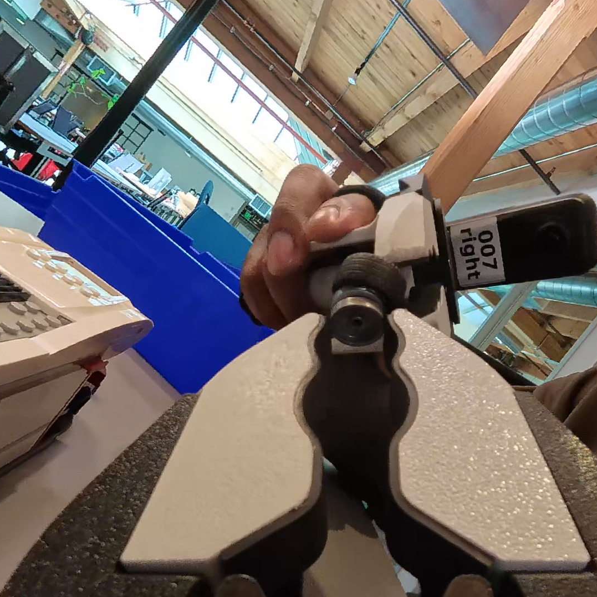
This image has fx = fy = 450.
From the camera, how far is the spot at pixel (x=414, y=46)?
Roughly 427.0 cm.
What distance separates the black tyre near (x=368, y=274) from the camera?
Roughly 13.6 cm.
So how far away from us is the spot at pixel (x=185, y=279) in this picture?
Roughly 42.7 cm.
